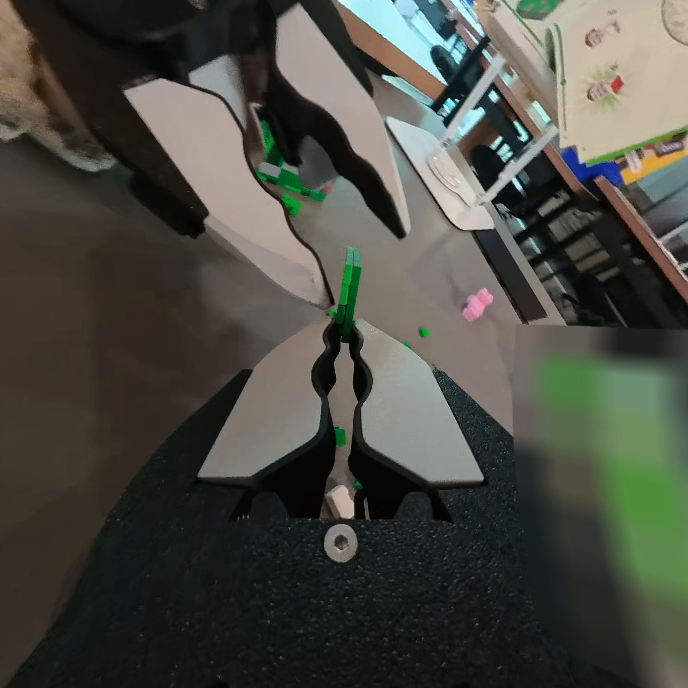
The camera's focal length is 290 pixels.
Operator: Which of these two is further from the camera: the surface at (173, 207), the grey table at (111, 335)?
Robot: grey table at (111, 335)
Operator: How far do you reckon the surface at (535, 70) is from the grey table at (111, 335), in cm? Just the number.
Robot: 51.7
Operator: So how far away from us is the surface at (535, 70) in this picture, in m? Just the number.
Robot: 0.348
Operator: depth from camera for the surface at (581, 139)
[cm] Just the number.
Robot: 30.3
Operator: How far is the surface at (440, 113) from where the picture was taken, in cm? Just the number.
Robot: 199.2
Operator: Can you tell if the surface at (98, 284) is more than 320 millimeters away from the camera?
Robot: no
